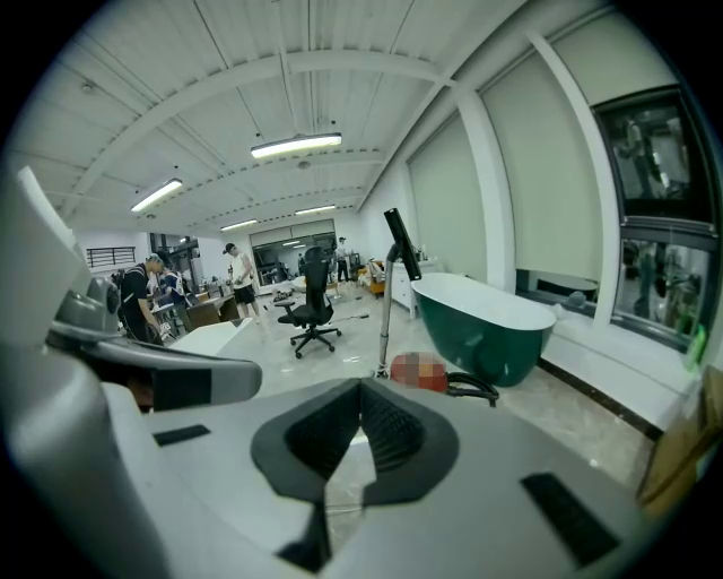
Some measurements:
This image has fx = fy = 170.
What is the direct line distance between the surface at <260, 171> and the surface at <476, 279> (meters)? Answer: About 3.76 m
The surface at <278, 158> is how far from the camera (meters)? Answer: About 2.32 m
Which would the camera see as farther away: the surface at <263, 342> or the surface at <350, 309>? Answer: The surface at <350, 309>
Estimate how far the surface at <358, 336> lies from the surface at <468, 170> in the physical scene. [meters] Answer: About 2.38 m
